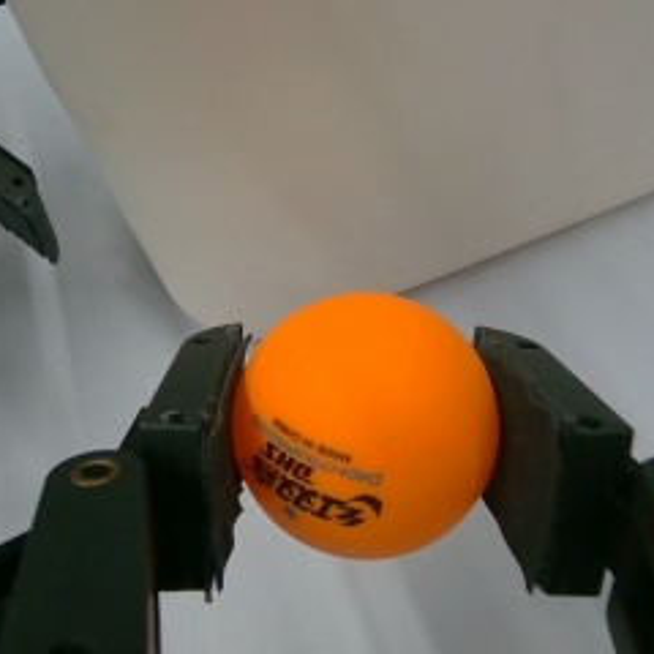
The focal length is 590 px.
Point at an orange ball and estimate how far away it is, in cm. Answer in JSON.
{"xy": [366, 421], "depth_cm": 6.4}
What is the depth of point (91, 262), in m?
0.237
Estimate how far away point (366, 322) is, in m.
0.071
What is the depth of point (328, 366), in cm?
6.8
